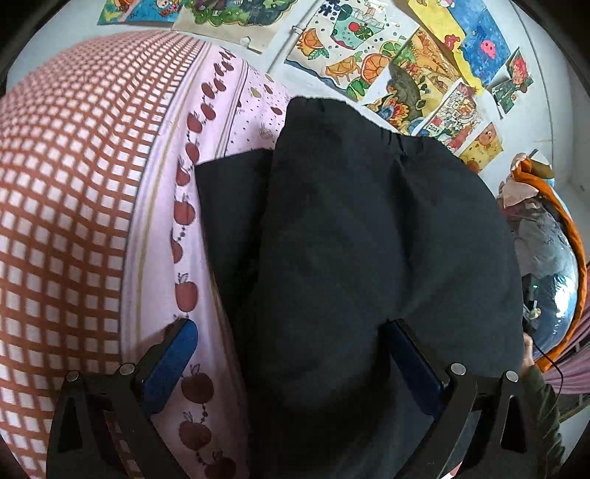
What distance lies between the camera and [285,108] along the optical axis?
0.896 feet

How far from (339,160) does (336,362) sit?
108mm

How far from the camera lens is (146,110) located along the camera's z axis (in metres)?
0.098

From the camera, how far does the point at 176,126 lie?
11.8 cm

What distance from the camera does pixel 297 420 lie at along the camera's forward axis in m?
0.081

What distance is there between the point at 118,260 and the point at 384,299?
130 millimetres

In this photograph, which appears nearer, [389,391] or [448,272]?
[389,391]

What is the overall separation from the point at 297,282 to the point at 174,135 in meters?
0.119

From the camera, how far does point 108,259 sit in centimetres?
7.8

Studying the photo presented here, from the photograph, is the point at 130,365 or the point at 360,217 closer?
the point at 130,365

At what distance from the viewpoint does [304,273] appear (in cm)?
10.2

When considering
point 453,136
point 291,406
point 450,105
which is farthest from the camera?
point 453,136

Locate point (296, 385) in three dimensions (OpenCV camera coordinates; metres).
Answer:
(0.002, 0.056, 0.087)

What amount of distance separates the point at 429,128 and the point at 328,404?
0.920 metres

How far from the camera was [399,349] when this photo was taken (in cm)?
9.1

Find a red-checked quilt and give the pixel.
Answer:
[66,184]

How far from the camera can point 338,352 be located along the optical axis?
0.093 metres

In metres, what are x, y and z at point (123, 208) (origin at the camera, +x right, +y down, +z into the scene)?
(-0.082, -0.023, 0.088)
